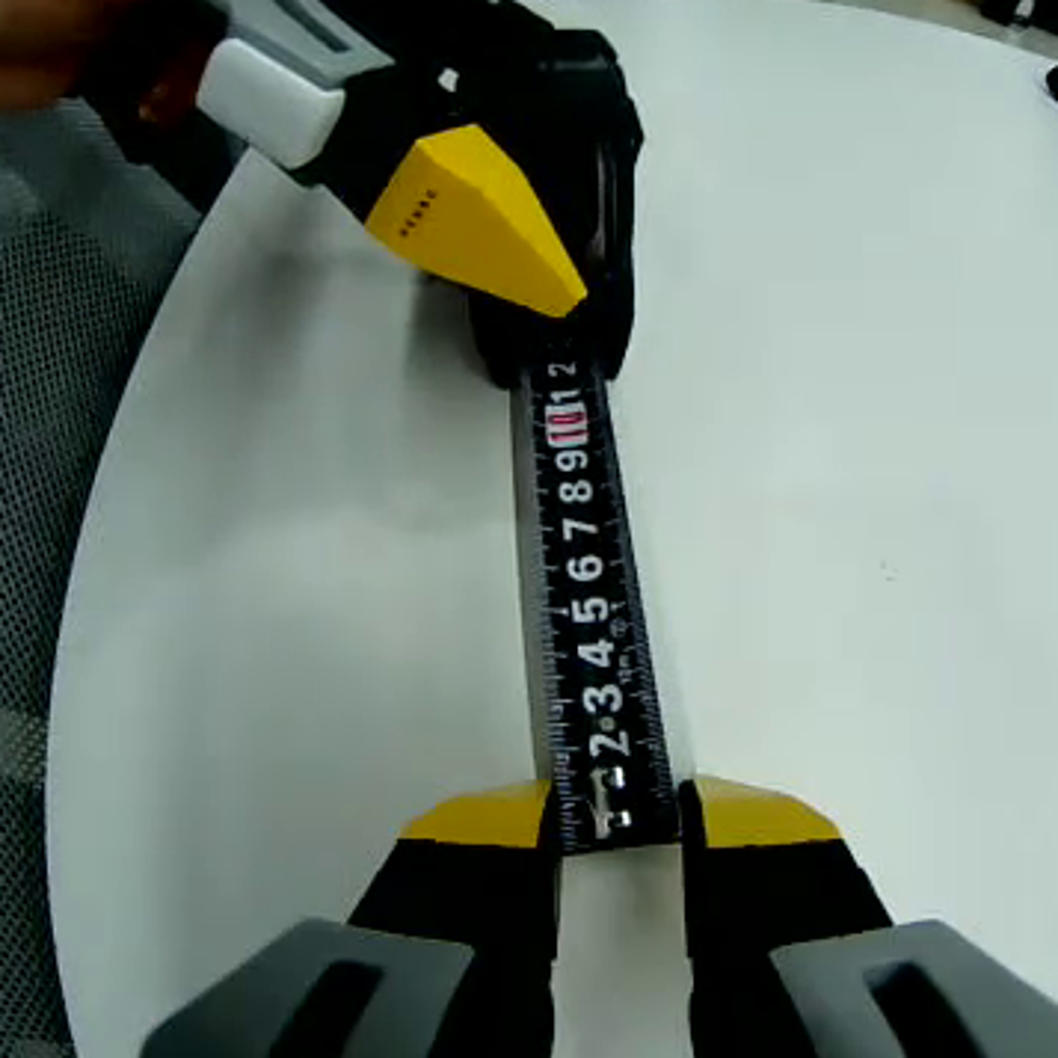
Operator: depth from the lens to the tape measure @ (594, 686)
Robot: ~12.4 centimeters
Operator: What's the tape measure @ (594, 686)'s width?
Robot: ~2.4 centimeters
